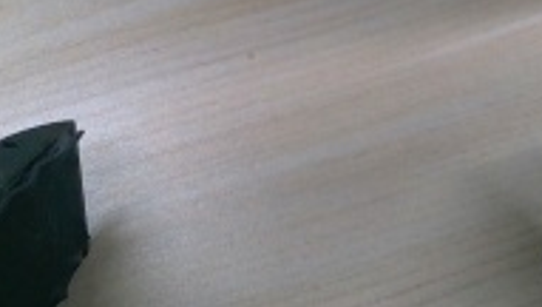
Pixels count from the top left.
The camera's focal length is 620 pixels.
- What's the distance to the surface at column 336, row 149 from the camera position? (in centimetres)
- ~12.3 cm
- Please tell me the depth of the surface at column 532, row 248 as seen from the camera. (in centimetres)
- ~11.3 cm
- how far away is the surface at column 268, row 211 from the camera in this shot
(in centimetres)
- ~11.7 cm
- Depth to the surface at column 509, row 24, please. (in centimetres)
- ~13.5 cm
- the depth at the surface at column 194, row 271? (in centimetres)
- ~11.2 cm
